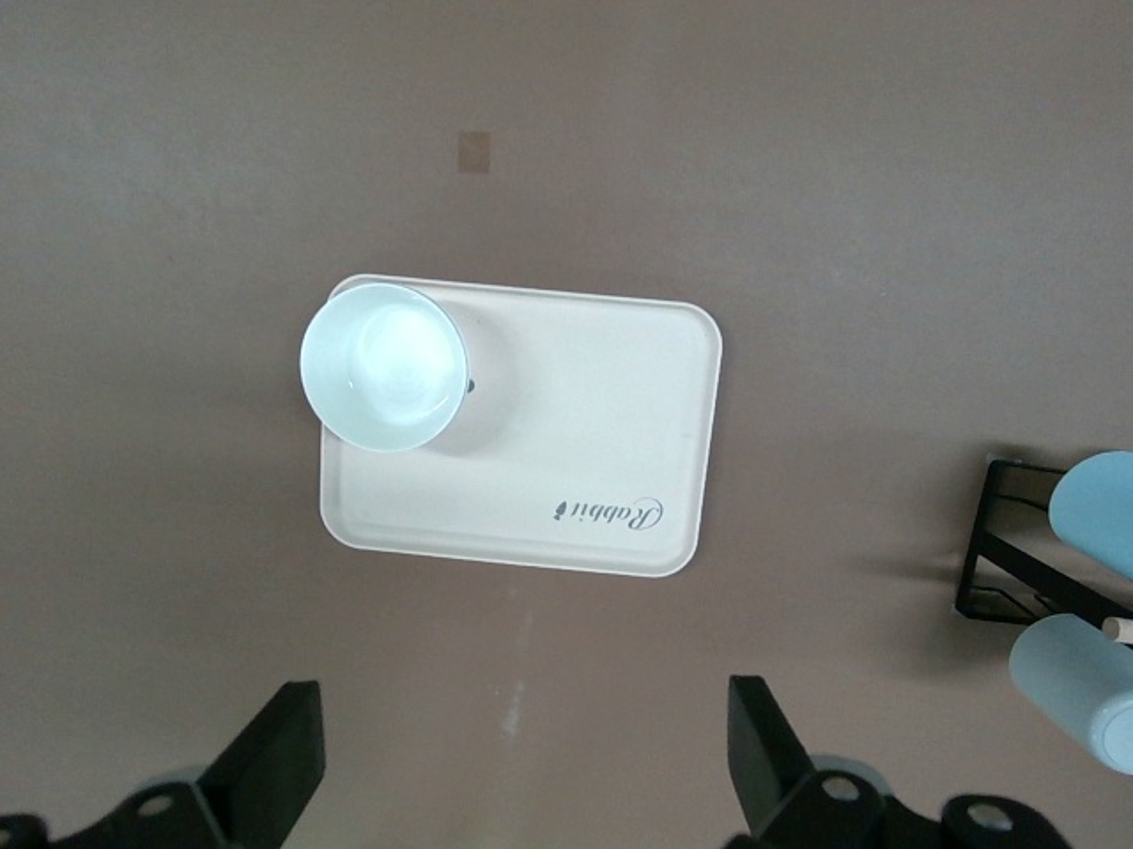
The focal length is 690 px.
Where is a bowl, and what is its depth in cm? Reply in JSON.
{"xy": [385, 367], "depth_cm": 52.7}
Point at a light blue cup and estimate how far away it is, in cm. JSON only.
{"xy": [1098, 503], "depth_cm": 43.3}
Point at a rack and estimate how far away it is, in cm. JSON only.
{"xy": [1008, 550], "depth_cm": 50.7}
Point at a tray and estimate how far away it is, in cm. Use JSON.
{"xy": [585, 425], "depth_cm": 54.5}
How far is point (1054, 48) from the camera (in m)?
0.49
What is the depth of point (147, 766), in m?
0.61
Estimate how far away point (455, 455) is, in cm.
55.2
